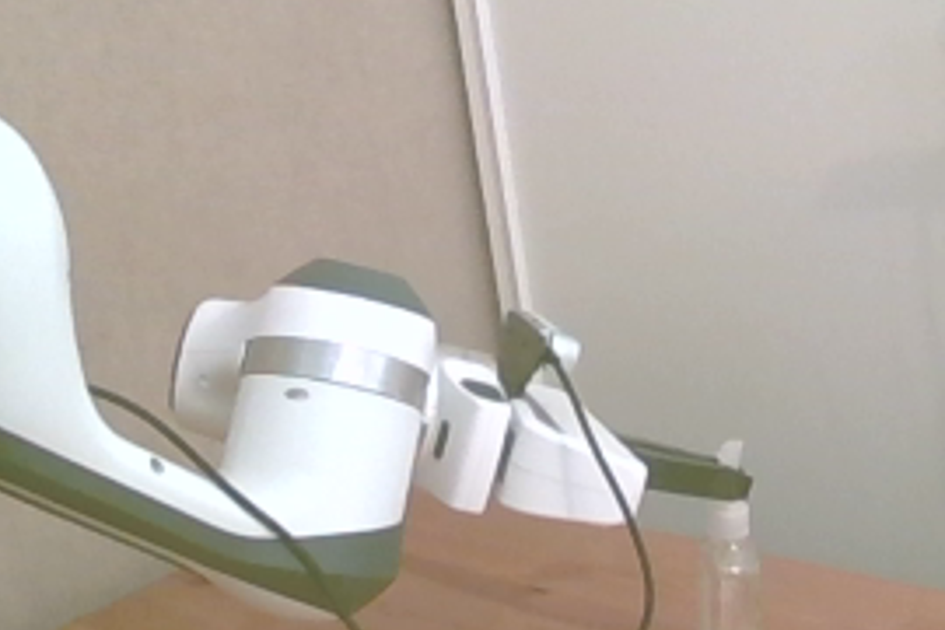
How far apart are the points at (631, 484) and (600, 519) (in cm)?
2.6
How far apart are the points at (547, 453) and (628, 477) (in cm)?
4.6
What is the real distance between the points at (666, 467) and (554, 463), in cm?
12.0
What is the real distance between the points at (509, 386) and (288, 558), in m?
0.211
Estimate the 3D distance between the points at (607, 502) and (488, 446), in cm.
7.2
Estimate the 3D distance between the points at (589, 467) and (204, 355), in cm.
21.5
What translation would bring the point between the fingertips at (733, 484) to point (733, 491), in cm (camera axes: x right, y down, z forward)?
-0.1, 0.3, -0.9
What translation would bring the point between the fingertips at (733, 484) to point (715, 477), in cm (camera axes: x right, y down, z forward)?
-1.3, -0.6, -1.6
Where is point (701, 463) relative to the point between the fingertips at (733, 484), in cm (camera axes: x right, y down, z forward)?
-2.2, -1.6, -2.2
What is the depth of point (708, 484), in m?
0.857
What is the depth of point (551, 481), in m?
0.743
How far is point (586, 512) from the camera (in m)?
0.748
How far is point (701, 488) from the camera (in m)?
0.855
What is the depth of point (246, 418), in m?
0.681
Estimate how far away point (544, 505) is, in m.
0.745
